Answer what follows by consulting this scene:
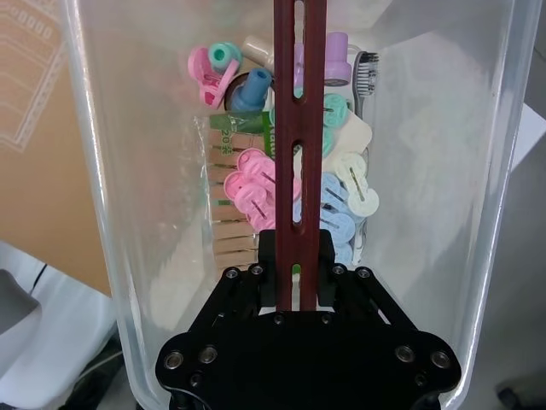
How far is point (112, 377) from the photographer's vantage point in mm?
1147

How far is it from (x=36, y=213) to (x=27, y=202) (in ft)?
0.058

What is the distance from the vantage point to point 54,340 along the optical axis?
678 mm

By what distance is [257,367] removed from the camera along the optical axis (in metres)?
0.104

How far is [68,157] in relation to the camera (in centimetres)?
43.1

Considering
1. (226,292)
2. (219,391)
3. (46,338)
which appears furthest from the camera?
(46,338)

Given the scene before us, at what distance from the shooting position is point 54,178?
43.8 centimetres

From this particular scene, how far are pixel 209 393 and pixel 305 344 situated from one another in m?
0.034

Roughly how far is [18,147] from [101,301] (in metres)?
0.466

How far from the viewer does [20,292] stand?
0.492 meters

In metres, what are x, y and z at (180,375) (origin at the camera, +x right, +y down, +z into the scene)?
(-0.028, 0.052, 0.102)

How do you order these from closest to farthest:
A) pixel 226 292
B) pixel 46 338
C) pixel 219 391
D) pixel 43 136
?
1. pixel 219 391
2. pixel 226 292
3. pixel 43 136
4. pixel 46 338

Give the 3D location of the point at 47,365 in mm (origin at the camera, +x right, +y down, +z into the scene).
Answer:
(-457, 326, 676)

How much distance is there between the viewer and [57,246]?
46.8 centimetres

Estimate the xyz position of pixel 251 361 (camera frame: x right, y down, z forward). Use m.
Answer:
(-0.006, 0.050, 0.106)

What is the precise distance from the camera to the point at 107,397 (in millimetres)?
1177

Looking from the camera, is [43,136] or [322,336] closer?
[322,336]

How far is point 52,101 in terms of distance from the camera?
1.344 ft

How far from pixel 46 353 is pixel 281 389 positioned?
0.771 metres

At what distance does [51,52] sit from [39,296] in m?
0.463

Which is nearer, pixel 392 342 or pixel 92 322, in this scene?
pixel 392 342

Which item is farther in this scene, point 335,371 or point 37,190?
point 37,190

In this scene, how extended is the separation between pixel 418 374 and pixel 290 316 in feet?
0.147
